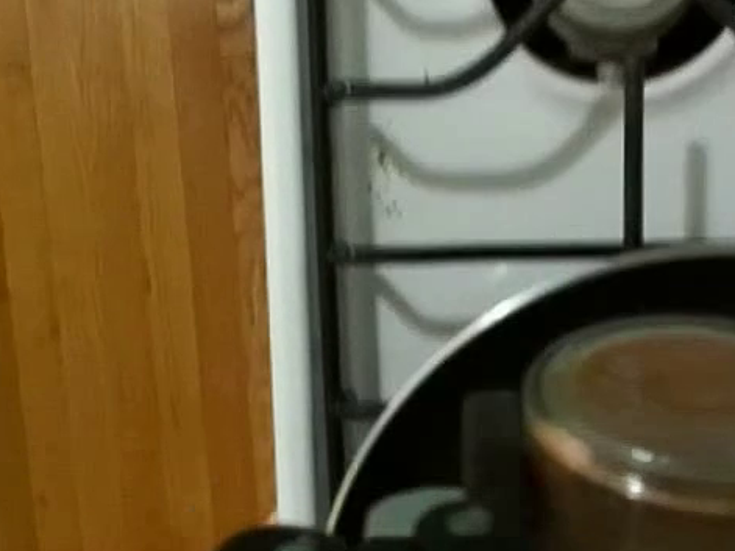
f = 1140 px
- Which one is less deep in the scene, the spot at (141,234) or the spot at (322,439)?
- When the spot at (141,234) and the spot at (322,439) are compared by distance to the camera, the closer is the spot at (322,439).
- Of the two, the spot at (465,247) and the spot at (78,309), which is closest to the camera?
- Of the spot at (465,247) and the spot at (78,309), the lower depth value goes to the spot at (465,247).
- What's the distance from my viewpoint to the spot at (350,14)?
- By my estimate, the spot at (350,14) is 451 mm from the camera.
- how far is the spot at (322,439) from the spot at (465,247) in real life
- Between the spot at (465,247) and the spot at (322,439), the distance is 95 mm.
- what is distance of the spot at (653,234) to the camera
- The depth of the spot at (653,234) is 447 mm.
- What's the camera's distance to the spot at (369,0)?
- The z-distance from the camera to the spot at (369,0) is 451 mm.
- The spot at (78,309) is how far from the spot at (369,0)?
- distance from the spot at (369,0) to the spot at (78,309) is roughly 1106 mm
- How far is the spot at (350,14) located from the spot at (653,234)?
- The spot at (350,14) and the spot at (653,234) are 146 mm apart.
